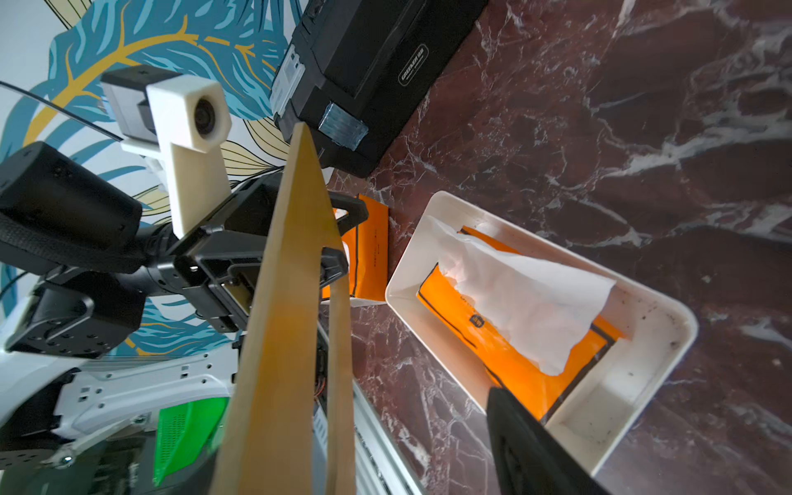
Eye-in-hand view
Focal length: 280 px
moving the tissue box at (528, 375) right: does that increase its distance from the gripper? True or false? True.
Is the robot's gripper left of the tissue paper at (526, 296) in this frame? True or false? True.
Which direction in the image, down or up, should the tissue paper at (526, 296) be moved toward the tissue box at (528, 375)? down
